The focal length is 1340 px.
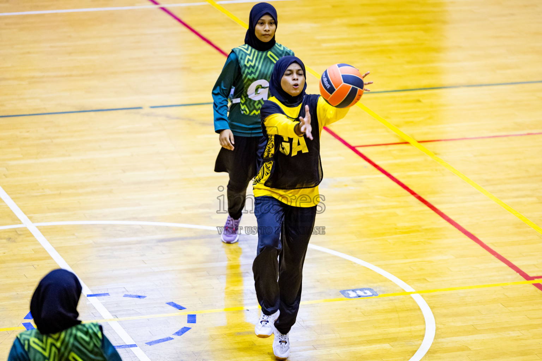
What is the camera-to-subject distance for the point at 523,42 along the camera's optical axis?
2272cm

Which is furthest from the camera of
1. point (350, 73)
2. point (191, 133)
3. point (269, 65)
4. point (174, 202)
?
point (191, 133)

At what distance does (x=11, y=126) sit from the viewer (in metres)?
16.1

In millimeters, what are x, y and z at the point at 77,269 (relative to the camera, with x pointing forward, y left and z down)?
(10758, 1557, 715)

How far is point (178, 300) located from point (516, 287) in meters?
2.65

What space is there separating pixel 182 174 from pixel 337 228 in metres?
2.45

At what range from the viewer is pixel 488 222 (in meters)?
12.5

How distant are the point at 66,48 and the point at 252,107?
11.4m

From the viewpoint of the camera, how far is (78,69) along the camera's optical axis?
19.8 meters

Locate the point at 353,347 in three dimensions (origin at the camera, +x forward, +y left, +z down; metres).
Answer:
(8.99, -0.56, 1.12)

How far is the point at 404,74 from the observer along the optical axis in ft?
65.8

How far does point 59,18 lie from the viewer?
24375mm

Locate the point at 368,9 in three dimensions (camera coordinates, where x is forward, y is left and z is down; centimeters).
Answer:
(2653, -193, -339)

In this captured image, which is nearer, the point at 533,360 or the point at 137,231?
the point at 533,360

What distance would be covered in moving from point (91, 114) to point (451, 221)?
20.0ft

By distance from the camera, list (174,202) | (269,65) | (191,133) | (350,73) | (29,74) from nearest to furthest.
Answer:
(350,73) < (269,65) < (174,202) < (191,133) < (29,74)

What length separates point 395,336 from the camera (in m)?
9.23

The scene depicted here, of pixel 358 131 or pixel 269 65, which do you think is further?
pixel 358 131

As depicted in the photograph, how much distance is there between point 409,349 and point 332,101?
2.06 m

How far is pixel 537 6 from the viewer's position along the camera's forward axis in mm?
26984

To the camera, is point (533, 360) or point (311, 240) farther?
point (311, 240)

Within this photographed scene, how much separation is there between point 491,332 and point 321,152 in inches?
244

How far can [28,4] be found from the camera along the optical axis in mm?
26078
